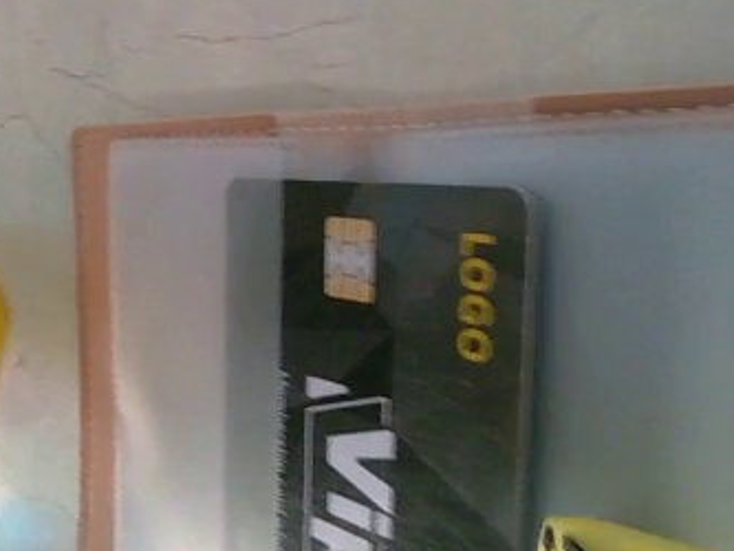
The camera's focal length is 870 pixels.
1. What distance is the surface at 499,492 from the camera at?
Estimated at 11cm.
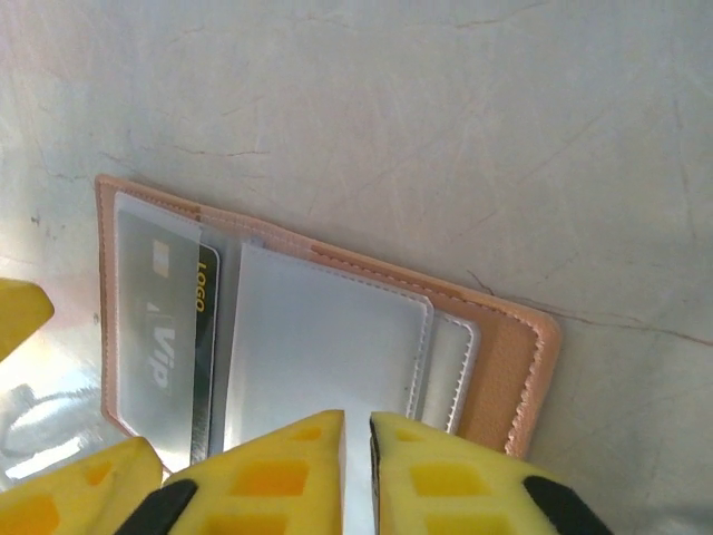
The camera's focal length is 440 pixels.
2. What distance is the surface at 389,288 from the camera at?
Estimated at 10cm.
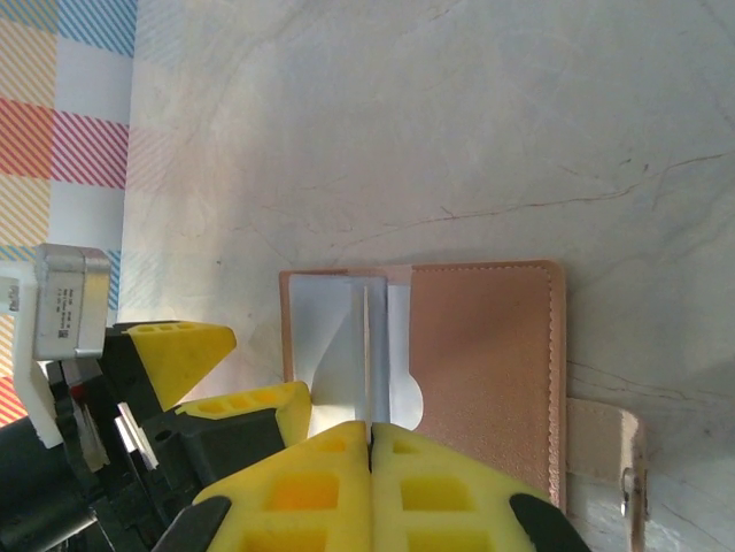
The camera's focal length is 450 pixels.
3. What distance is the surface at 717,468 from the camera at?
Estimated at 11cm.
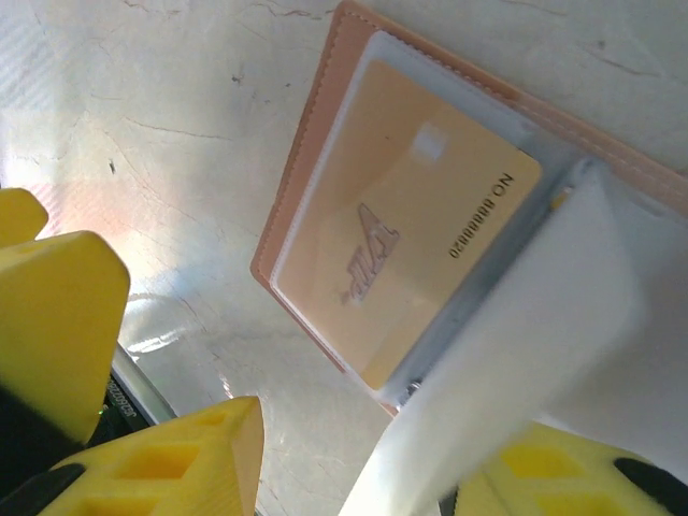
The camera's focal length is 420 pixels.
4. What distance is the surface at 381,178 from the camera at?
Estimated at 12cm.
